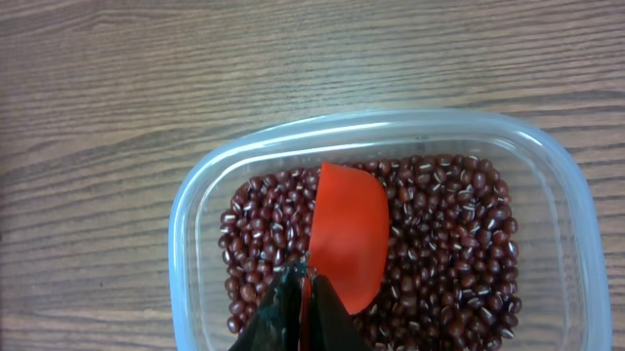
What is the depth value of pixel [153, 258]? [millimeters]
Its depth is about 208 mm.
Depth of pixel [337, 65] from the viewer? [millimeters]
It's 195 mm away.
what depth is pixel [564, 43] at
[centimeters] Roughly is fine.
Somewhere near 18 cm.
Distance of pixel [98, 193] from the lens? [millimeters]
It's roughly 217 mm from the lens.
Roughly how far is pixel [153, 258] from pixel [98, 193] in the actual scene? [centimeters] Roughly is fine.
Roughly 6 cm.
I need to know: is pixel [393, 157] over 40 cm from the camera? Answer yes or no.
no
